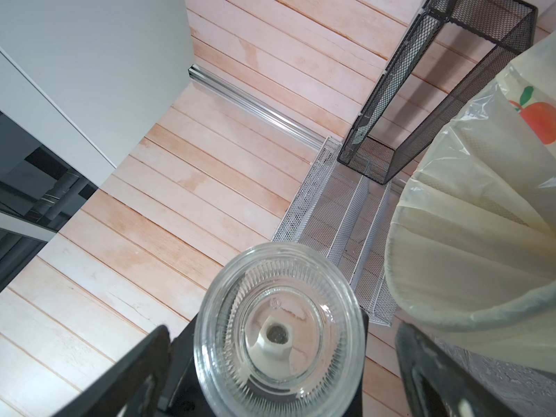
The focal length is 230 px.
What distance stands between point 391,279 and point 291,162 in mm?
536

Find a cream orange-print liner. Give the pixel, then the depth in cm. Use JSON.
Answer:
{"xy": [490, 235], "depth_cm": 28.0}

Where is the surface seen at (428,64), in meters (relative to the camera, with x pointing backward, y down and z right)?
(-0.462, -0.276, 0.309)

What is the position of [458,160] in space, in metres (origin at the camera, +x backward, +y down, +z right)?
(-0.285, -0.057, 0.229)

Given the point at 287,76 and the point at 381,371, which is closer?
the point at 381,371

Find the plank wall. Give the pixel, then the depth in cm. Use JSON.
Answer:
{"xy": [219, 162], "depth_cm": 72.3}

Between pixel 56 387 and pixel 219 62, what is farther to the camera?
pixel 219 62

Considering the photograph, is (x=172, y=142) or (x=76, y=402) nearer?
(x=76, y=402)

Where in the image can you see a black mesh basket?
(447,90)

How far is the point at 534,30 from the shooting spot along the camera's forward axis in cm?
27.1

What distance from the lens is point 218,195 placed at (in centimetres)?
68.7

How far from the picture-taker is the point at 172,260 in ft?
2.02

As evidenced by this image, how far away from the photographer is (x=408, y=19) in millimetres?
419

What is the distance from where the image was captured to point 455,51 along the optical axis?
428 mm

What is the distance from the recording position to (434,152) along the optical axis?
30.2 centimetres

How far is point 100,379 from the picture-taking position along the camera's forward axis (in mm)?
70

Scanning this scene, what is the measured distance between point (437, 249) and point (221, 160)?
60.9cm

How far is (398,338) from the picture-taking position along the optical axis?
9.5cm

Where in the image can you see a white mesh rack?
(337, 217)

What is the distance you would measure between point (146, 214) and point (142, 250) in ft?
0.30

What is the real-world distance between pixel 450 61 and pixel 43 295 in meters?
1.01

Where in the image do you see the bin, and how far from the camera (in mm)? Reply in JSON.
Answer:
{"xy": [455, 318], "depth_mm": 148}
